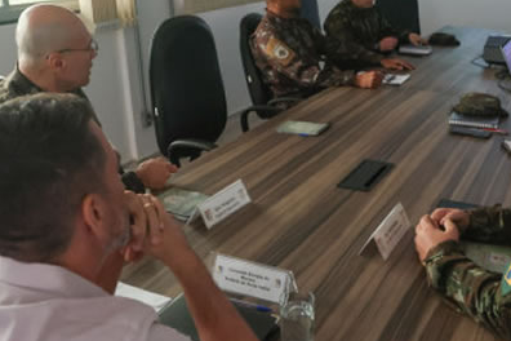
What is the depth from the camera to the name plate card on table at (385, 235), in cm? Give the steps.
Edges: (402, 205), (360, 255)
True span across the view ≈ 16.8 cm
Span in the image = sqrt((402 - 360)^2 + (255 - 205)^2) = 65 px
Focal length ≈ 580 px
Distance from the camera = focal length * true span / span in the image = 580 * 16.8 / 65 = 149.9 cm
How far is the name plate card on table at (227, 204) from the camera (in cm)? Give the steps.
Edges: (200, 218), (247, 189)
True span across the view ≈ 15.5 cm
Span in the image = sqrt((247 - 200)^2 + (218 - 189)^2) = 55 px
Distance from the camera = focal length * true span / span in the image = 580 * 15.5 / 55 = 163.5 cm
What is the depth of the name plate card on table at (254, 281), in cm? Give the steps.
Edges: (211, 269), (297, 291)
True span across the view ≈ 19.5 cm
Span in the image = sqrt((297 - 211)^2 + (291 - 269)^2) = 89 px
Distance from the camera = focal length * true span / span in the image = 580 * 19.5 / 89 = 127.1 cm
